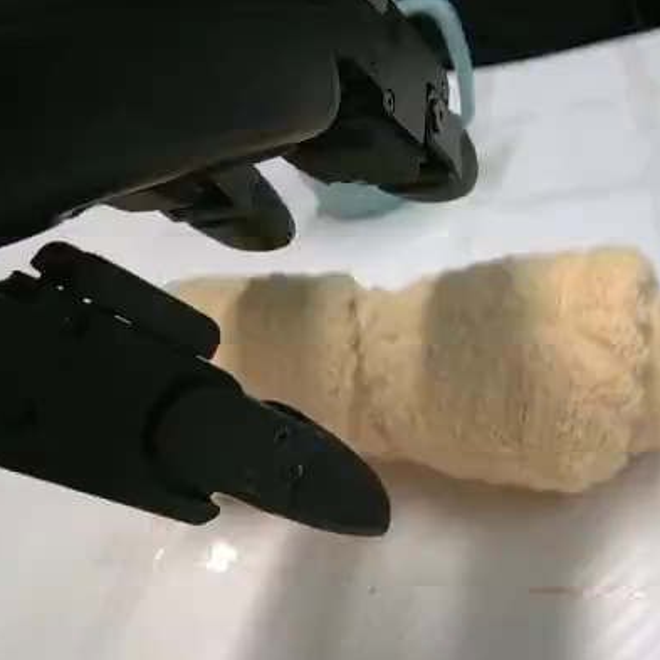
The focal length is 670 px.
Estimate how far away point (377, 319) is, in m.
0.181
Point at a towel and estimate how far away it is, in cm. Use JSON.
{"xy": [529, 373], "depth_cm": 15.7}
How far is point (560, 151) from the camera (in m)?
0.342
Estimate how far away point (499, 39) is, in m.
0.827
